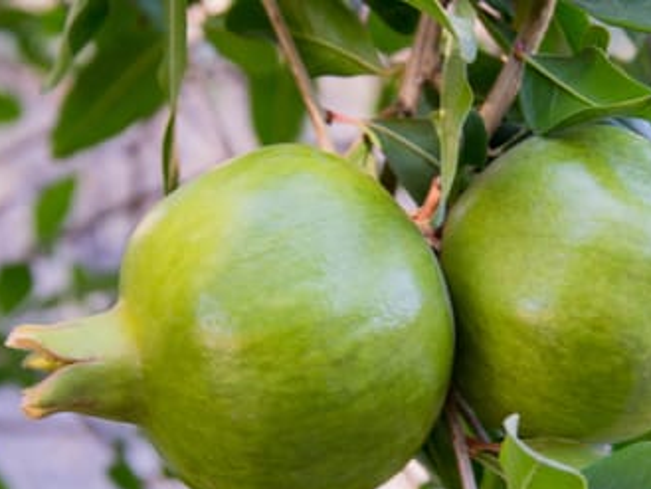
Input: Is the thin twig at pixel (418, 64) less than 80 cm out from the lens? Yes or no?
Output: Yes
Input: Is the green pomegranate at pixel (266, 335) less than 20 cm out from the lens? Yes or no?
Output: No
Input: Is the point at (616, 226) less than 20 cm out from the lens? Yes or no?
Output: No
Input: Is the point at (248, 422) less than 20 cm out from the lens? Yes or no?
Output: No
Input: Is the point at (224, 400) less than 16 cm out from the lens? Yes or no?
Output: No
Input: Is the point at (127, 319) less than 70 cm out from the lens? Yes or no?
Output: Yes
